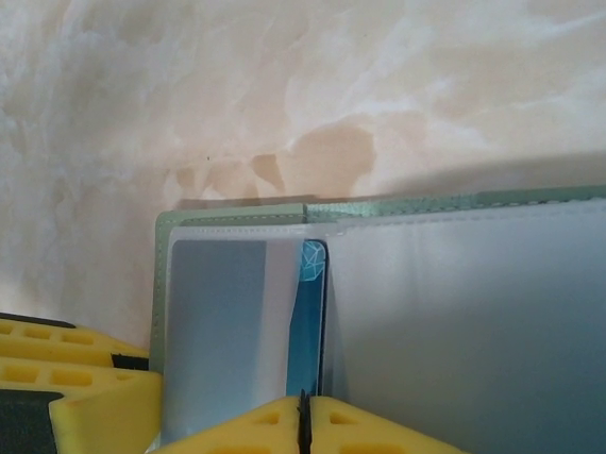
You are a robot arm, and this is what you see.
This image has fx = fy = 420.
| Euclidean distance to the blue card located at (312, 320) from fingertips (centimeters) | 2.2 |
